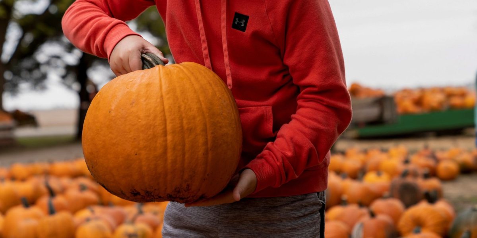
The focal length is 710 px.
(1) Point <115, 181> and the large orange pumpkin near <164, 133>: distance?
Solution: The distance from point <115, 181> to the large orange pumpkin near <164, 133> is 0.5 ft.
(2) Give me the range from the camera to the large orange pumpkin near <164, 133>.
Solution: The camera depth at the large orange pumpkin near <164, 133> is 4.5 ft.
(3) point <216, 167> further than 2 ft from cam
Solution: Yes.
(4) How much distance separates the camera from point <199, 124>?
Solution: From where the picture was taken, point <199, 124> is about 4.5 ft away.
(5) what is distance of point <115, 181> to the camera
Solution: In this image, the depth of point <115, 181> is roughly 4.6 ft.
(6) distance from camera to point <285, 167>?
Solution: Seen from the camera, point <285, 167> lies at a depth of 4.7 ft.
(7) How much is the distance from point <285, 167> to point <216, 167>?
Solution: A straight line from point <285, 167> to point <216, 167> would be 0.5 ft long.
